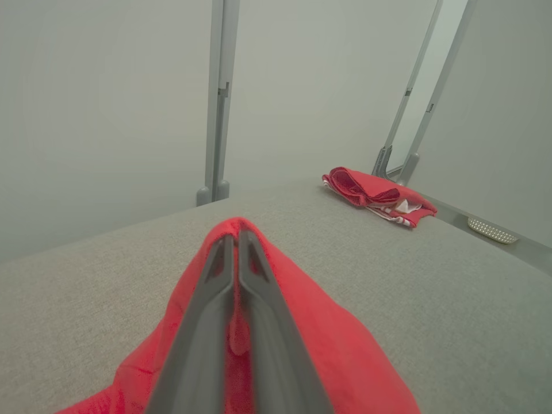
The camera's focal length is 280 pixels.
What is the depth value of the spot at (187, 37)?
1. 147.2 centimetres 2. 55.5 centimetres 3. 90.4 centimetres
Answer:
2
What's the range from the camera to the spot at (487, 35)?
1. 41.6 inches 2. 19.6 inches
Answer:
1
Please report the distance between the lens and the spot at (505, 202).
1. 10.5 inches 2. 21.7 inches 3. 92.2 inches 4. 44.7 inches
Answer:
4
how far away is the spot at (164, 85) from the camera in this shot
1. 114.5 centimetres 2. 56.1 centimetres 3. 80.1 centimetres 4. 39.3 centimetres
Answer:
2
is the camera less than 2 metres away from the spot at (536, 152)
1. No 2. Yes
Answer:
2
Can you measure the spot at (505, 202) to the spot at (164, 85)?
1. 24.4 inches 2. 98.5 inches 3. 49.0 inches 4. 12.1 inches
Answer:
3
